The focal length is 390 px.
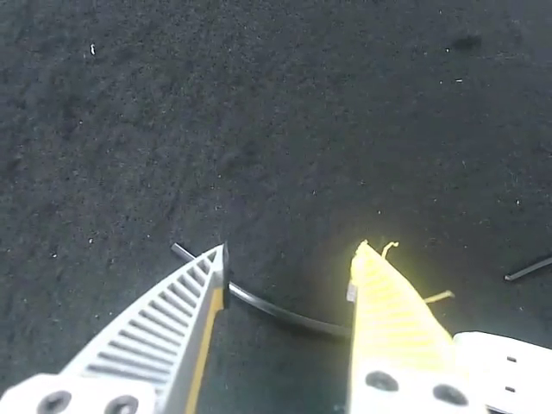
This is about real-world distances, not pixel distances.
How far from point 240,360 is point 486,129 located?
20.0 centimetres

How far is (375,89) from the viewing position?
0.251m

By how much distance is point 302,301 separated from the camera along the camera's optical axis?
0.620 ft

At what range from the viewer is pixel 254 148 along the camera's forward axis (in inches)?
8.79

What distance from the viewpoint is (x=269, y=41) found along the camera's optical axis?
26.0 cm

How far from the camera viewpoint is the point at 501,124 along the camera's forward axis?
248 millimetres

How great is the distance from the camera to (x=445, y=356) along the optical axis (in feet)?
0.269

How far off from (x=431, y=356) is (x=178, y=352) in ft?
0.177

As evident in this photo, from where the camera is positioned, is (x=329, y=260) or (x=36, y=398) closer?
(x=36, y=398)

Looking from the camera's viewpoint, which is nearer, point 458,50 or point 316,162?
point 316,162

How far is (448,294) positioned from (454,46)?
17.7 cm

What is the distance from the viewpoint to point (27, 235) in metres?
0.191

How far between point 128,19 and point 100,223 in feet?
0.468

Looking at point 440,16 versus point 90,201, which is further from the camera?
point 440,16

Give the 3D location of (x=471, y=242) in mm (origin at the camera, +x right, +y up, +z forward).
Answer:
(110, -22, 211)

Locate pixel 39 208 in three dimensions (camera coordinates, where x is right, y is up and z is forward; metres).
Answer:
(-0.113, -0.004, 0.197)

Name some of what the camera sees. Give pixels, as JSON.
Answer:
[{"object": "thin black cable", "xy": [276, 311]}]

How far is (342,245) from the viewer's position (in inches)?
8.00
